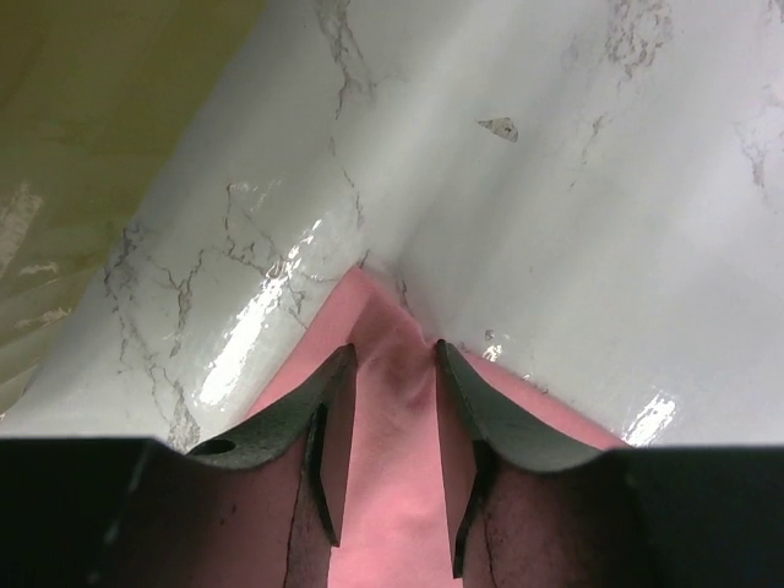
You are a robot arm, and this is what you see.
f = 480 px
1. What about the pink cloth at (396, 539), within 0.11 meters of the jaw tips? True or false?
True
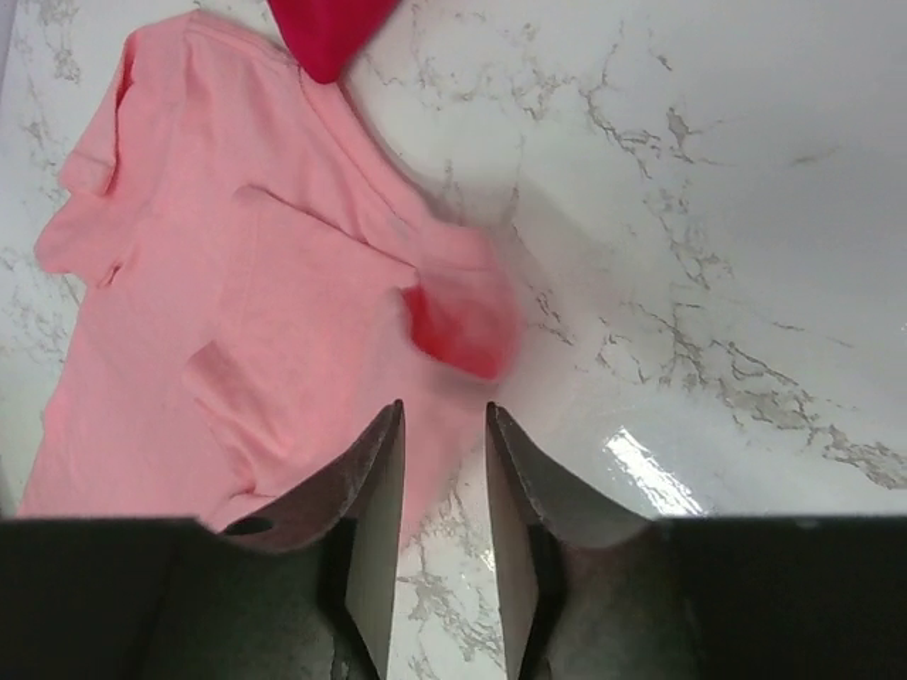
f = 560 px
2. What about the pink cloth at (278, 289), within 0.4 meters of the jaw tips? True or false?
True
